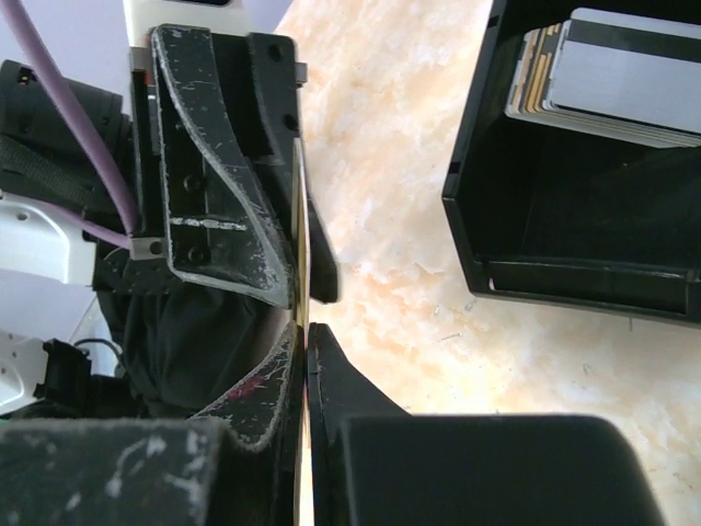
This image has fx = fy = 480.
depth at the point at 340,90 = 48.9 centimetres
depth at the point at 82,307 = 78.3 centimetres
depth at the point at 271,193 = 17.7 centimetres
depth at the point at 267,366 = 10.4 centimetres
